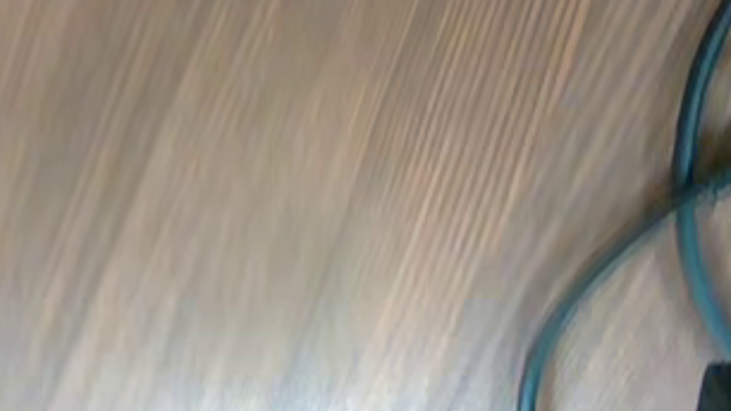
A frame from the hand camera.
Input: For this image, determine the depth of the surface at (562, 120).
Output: roughly 23.9 cm
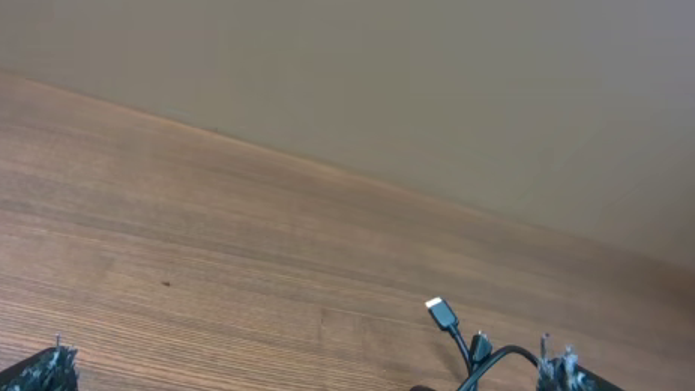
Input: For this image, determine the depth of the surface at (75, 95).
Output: roughly 55.4 cm
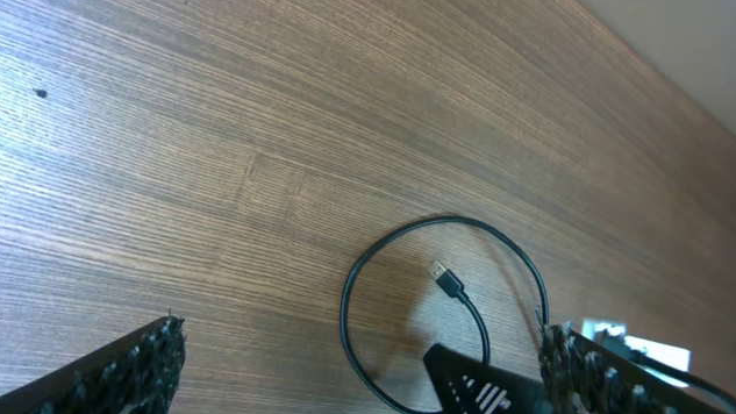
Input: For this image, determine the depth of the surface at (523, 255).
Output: roughly 36.7 cm
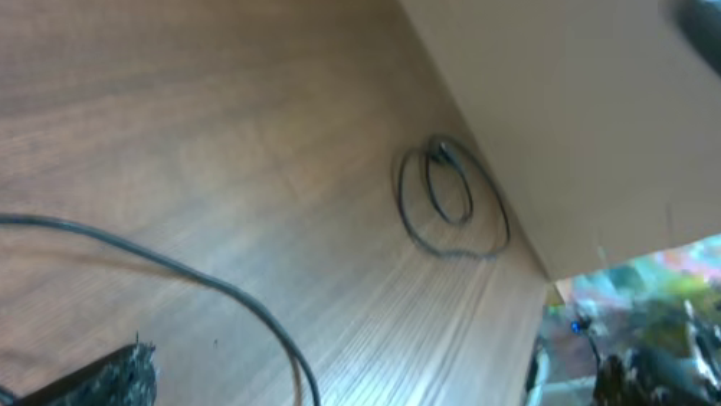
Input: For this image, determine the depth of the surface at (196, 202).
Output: roughly 37.4 cm
